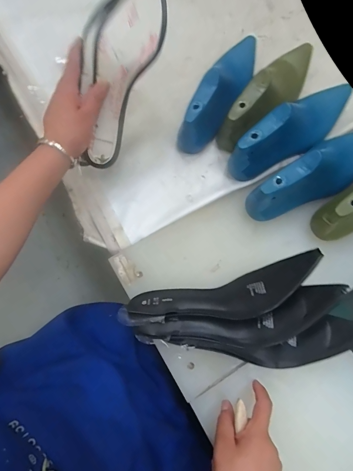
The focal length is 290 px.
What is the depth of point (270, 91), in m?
0.498
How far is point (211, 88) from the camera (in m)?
0.511
